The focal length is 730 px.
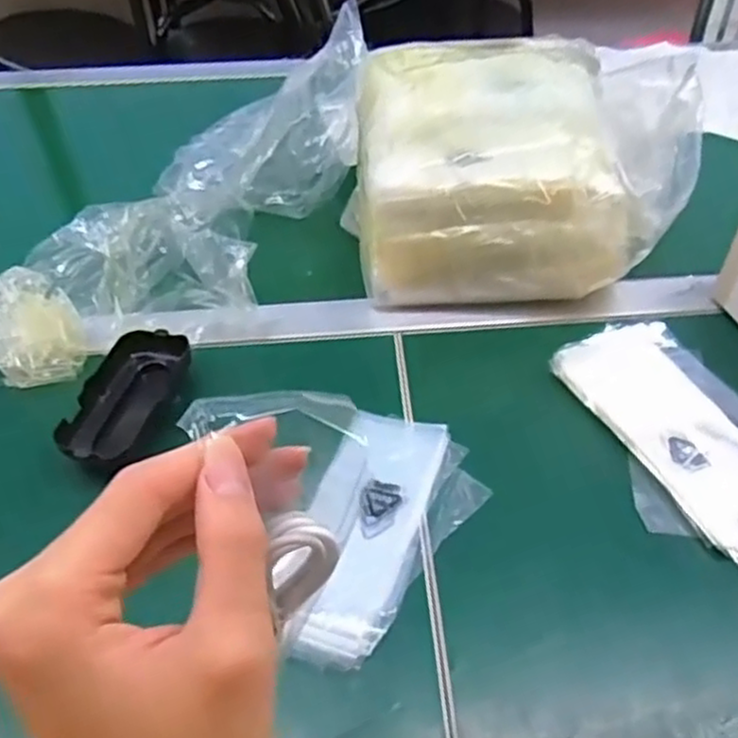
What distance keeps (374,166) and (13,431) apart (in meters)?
0.303

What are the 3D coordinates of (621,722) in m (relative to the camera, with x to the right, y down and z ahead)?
(0.123, 0.173, 0.337)

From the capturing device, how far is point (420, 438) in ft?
1.530

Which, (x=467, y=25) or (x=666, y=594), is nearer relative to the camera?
(x=666, y=594)

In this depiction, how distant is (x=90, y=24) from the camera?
4.669 feet

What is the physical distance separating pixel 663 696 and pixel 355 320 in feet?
1.132

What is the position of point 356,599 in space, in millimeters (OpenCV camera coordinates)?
(-6, 127, 389)

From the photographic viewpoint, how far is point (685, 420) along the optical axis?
0.454 metres

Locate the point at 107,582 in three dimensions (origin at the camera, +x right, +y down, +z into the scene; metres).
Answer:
(-0.067, 0.055, 0.185)

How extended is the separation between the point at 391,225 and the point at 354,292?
3.54 inches

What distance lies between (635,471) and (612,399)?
0.170 feet

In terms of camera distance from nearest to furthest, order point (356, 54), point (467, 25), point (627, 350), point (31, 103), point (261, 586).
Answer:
point (261, 586) → point (627, 350) → point (356, 54) → point (31, 103) → point (467, 25)

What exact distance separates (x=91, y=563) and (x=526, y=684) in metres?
0.260

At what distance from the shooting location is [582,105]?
1.687ft

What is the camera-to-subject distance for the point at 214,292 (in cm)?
52.1

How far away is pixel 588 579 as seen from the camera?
41.5 cm

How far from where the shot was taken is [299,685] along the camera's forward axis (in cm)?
35.0

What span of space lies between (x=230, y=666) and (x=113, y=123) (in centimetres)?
89.9

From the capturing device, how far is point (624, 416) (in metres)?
0.463

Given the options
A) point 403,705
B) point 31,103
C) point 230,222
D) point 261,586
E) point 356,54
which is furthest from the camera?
point 31,103

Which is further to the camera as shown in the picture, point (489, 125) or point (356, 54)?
point (356, 54)

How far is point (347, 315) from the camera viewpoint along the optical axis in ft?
1.895

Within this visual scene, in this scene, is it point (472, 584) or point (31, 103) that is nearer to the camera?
point (472, 584)
